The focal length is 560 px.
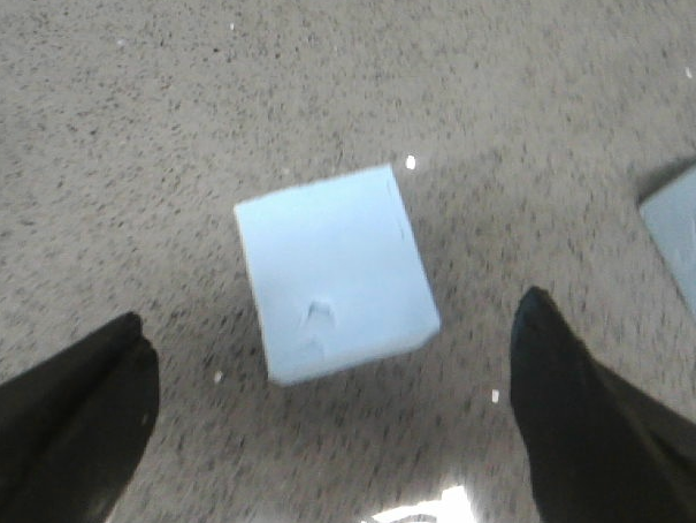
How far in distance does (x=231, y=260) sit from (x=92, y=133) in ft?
0.314

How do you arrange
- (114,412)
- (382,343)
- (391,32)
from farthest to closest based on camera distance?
(391,32) → (382,343) → (114,412)

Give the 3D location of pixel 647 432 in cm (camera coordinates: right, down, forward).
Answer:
(3.8, 2.1, 7.3)

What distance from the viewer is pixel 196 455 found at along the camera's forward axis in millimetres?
235

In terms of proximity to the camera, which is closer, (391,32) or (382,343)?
(382,343)

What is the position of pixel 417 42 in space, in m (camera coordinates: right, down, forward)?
(0.036, -0.115, 0.293)

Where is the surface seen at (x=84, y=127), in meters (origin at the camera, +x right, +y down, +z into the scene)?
(-0.128, -0.065, 0.274)

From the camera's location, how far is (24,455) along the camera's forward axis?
6.8 centimetres

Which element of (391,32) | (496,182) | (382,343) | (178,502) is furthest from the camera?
(391,32)

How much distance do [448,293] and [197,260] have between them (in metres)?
0.115

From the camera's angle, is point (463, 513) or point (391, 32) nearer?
point (463, 513)

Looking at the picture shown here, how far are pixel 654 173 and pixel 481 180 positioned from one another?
84 mm

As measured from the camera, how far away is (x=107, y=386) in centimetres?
8.5

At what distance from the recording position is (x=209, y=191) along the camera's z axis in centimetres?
26.6

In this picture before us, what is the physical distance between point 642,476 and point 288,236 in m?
0.145

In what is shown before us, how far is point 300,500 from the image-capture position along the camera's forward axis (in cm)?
23.2

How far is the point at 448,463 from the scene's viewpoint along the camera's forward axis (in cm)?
23.7

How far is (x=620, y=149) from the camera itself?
27.9 centimetres

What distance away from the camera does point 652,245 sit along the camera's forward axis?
10.43 inches

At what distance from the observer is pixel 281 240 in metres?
0.199

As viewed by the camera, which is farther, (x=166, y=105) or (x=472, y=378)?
(x=166, y=105)

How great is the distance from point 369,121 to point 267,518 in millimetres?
183

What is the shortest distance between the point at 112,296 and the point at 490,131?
19.5 cm
